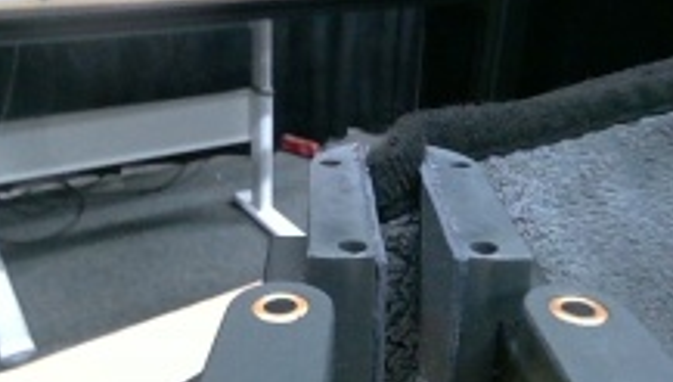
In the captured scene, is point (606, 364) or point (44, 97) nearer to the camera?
point (606, 364)

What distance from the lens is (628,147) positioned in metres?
0.151

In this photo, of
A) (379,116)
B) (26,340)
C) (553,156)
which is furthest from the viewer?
(379,116)

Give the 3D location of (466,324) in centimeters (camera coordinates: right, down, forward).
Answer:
(1.5, 1.5, 7.7)

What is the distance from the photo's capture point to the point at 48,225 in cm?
182.7

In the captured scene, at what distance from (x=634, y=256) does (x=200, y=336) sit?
399 millimetres

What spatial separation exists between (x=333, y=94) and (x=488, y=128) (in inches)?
92.38

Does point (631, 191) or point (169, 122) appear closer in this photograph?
point (631, 191)

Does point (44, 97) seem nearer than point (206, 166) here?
Yes

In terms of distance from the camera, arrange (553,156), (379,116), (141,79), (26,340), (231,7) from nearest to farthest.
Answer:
1. (553,156)
2. (231,7)
3. (26,340)
4. (141,79)
5. (379,116)

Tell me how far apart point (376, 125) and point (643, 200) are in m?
2.489

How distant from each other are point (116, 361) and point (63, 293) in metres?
1.191

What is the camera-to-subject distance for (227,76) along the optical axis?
210.1 centimetres

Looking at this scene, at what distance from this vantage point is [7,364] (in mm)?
1315

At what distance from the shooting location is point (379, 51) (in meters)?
2.498

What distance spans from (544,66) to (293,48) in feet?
3.347

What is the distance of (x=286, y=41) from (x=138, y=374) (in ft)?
6.227

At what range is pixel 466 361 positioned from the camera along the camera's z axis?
78 mm

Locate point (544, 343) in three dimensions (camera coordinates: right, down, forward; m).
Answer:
(0.020, 0.015, 0.066)

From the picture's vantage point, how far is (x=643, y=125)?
154mm

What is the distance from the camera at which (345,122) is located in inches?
99.72

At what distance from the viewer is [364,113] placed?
8.426 ft

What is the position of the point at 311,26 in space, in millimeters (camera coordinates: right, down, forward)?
(-88, -567, 2288)
